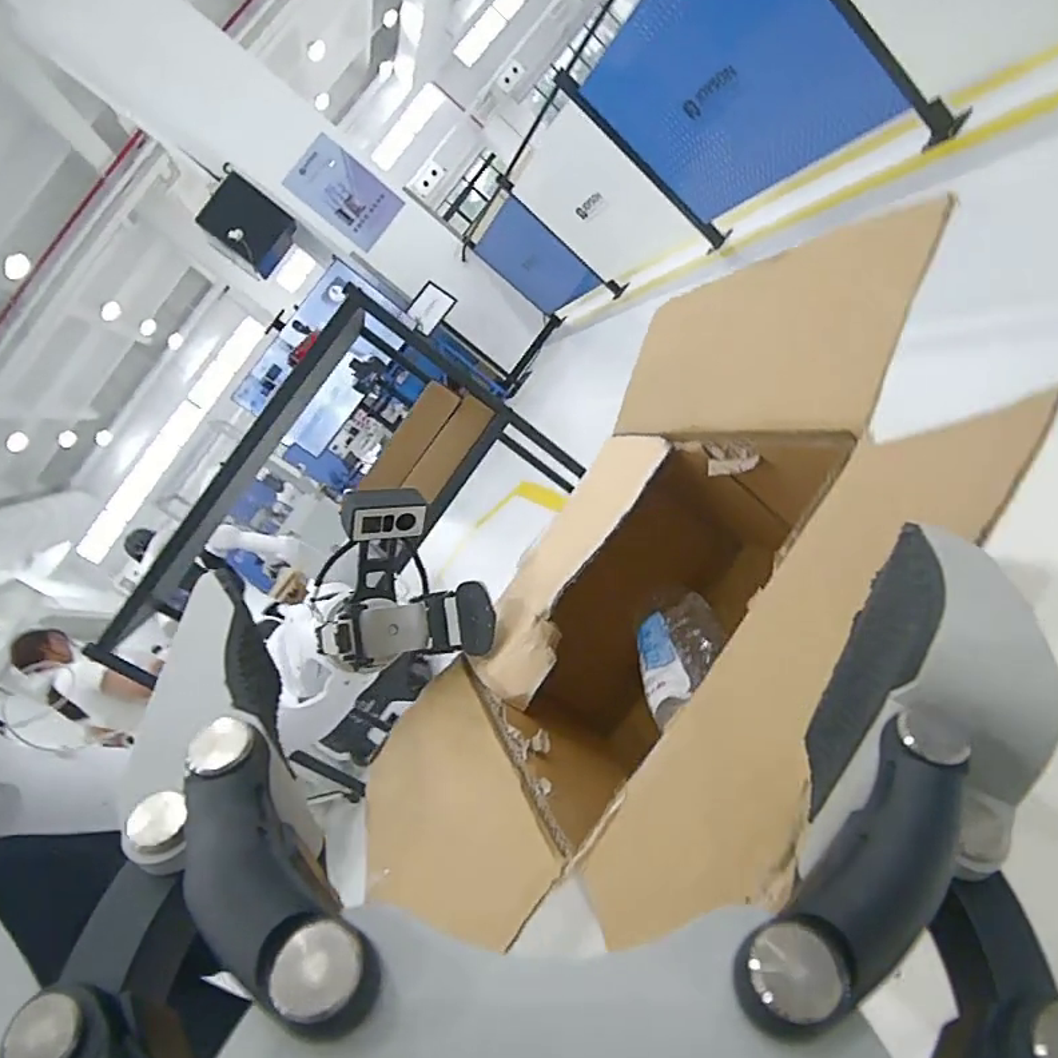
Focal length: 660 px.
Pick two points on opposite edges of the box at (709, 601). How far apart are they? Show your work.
True size: about 35.8 cm
Edges: (532, 912), (938, 201)
Size in pixels = sqrt((938 - 532)^2 + (912 - 201)^2) = 819 px
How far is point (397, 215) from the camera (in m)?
3.816
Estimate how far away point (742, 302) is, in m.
0.422
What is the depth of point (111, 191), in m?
4.587
